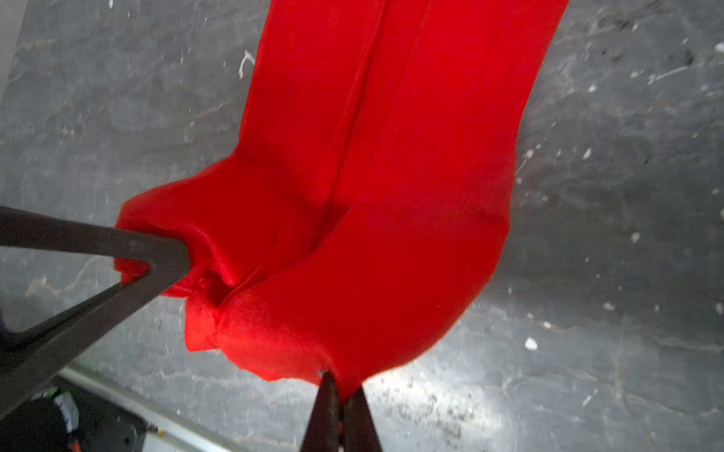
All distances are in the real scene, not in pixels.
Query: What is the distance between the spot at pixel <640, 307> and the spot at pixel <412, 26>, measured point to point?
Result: 24.6cm
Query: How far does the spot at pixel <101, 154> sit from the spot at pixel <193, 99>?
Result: 12.8cm
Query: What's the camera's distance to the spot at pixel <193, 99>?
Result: 27.5cm
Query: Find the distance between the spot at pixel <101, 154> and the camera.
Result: 29.2cm
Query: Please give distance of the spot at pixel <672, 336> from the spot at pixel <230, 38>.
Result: 42.5cm
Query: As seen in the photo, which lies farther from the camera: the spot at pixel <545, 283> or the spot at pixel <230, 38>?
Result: the spot at pixel <230, 38>
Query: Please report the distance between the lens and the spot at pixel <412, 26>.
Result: 21.6cm
